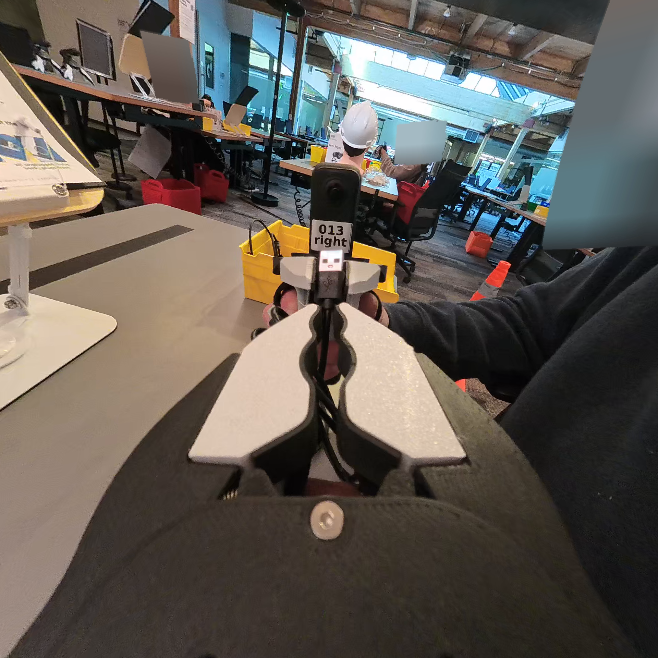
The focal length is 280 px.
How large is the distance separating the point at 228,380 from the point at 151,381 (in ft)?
1.032

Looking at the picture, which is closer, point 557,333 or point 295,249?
point 557,333

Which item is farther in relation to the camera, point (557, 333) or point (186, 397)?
point (557, 333)

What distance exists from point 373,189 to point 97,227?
4.697ft

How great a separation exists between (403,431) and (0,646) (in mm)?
287

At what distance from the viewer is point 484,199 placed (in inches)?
191.65

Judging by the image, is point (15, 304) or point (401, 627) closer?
point (401, 627)

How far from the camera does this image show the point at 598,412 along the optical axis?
223 mm

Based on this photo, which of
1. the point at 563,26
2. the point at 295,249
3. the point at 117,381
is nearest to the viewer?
the point at 117,381

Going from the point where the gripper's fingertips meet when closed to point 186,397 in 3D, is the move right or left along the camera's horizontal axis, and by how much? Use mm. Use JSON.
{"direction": "left", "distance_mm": 41}

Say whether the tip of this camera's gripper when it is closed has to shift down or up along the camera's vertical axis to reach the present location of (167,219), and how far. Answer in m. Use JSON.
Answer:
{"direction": "up", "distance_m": 0.288}

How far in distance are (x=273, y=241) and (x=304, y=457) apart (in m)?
0.556

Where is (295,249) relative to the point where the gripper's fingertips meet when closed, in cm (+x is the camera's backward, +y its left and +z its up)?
(-51.9, 7.9, 18.0)

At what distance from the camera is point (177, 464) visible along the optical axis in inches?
2.43

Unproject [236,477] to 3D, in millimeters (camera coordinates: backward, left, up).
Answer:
(-60, 20, -32)

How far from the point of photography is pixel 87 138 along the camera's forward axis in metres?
2.112

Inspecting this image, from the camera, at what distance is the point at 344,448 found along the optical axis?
0.075m

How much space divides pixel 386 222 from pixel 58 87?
240.8cm

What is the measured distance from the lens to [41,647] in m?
0.039

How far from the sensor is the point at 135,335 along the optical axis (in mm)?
388

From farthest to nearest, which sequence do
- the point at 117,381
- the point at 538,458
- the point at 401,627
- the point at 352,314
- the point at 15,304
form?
1. the point at 15,304
2. the point at 117,381
3. the point at 538,458
4. the point at 352,314
5. the point at 401,627

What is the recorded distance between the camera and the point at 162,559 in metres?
0.044

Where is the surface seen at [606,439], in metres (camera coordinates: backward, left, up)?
(-0.209, -0.210, -0.084)

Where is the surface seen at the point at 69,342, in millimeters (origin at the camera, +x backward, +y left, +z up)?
(-348, 327, -17)

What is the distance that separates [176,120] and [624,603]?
125.13 inches

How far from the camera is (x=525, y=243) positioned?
3.822m

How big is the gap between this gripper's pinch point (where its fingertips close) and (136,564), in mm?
114
